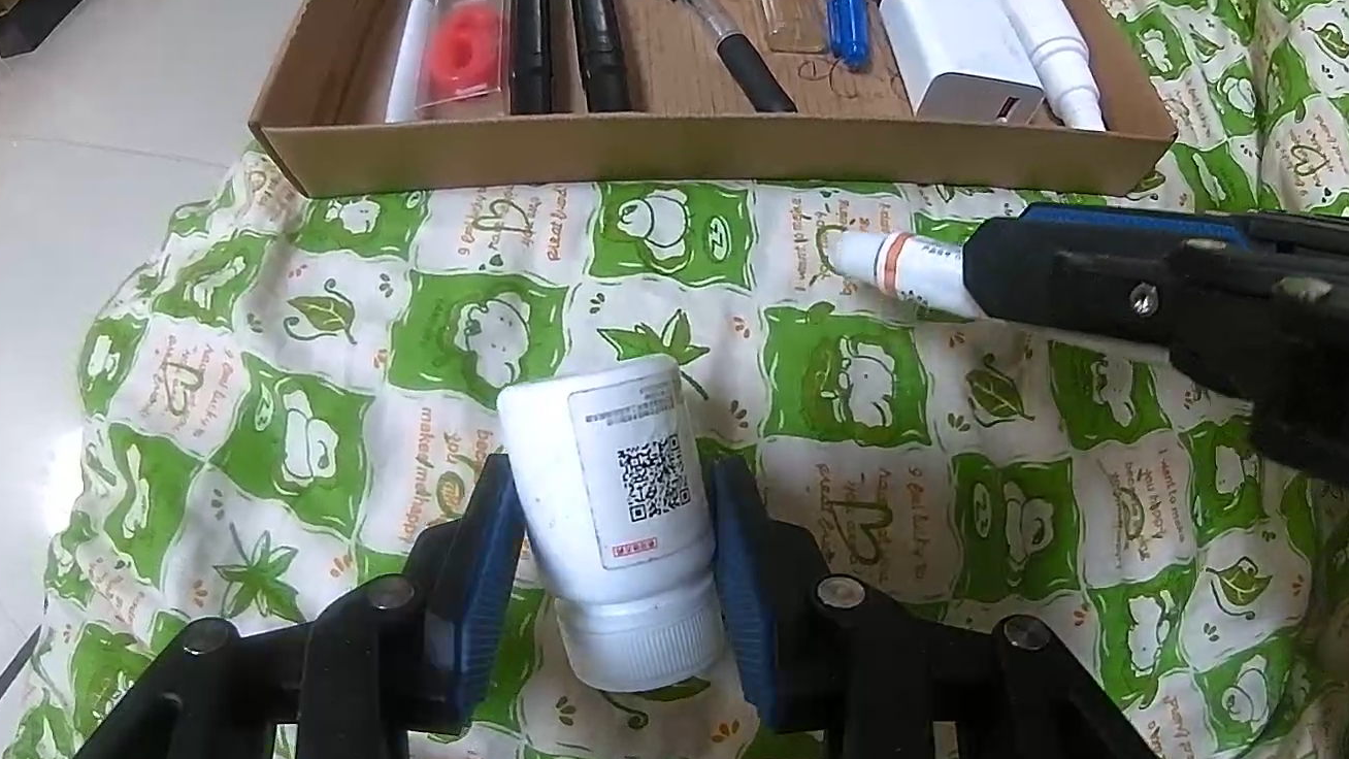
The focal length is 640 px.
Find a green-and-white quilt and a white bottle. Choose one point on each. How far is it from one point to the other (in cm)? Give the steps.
Green-and-white quilt: at (292, 382), depth ≈ 14.7 cm
White bottle: at (601, 452), depth ≈ 9.6 cm
Difference across the image ≈ 8.0 cm
Depth difference = 14.7 - 9.6 = 5.1 cm
Distance = sqrt(difference across the image^2 + depth difference^2) = sqrt(8.0^2 + 5.1^2) = 9.5 cm
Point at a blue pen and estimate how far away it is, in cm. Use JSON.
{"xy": [848, 9], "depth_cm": 20.2}
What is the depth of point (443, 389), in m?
0.15
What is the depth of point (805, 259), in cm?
16.8
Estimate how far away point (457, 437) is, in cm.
14.4
